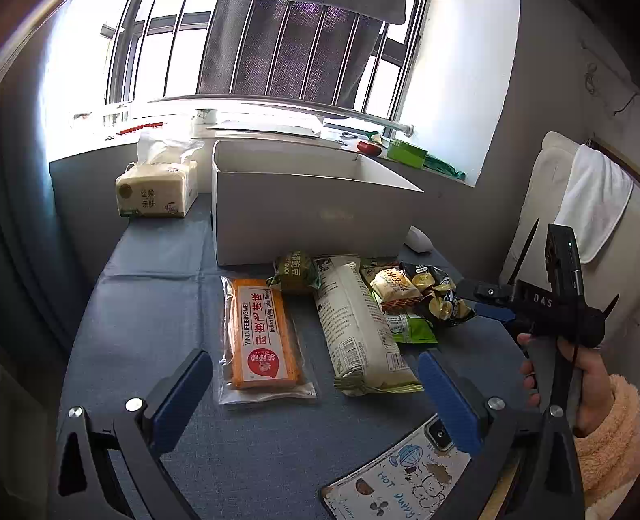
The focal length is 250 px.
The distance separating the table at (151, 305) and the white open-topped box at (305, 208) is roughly twenty centimetres.
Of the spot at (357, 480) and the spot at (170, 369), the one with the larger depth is the spot at (170, 369).
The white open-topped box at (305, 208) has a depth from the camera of twenty-eight centimetres.
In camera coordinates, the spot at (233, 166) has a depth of forty centimetres.
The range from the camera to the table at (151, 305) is twenty-one centimetres.
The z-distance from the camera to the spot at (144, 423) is five centimetres.
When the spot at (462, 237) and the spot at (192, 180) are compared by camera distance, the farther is the spot at (462, 237).
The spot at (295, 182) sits twenty-six centimetres from the camera.
